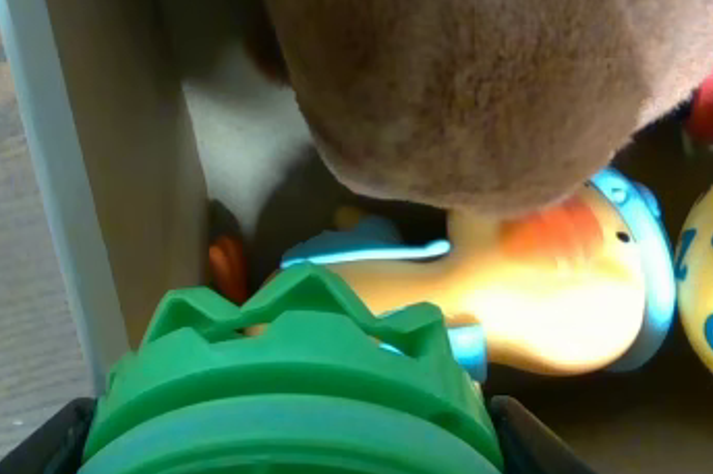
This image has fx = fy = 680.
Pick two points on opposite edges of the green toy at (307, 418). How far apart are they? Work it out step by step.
Real size ≈ 4.6 cm
Edge pixels: (94, 418), (488, 418)
Size in pixels = 488 − 94 = 394 px
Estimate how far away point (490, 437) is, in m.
0.078
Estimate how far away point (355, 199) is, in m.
0.186
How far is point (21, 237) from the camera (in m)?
0.195
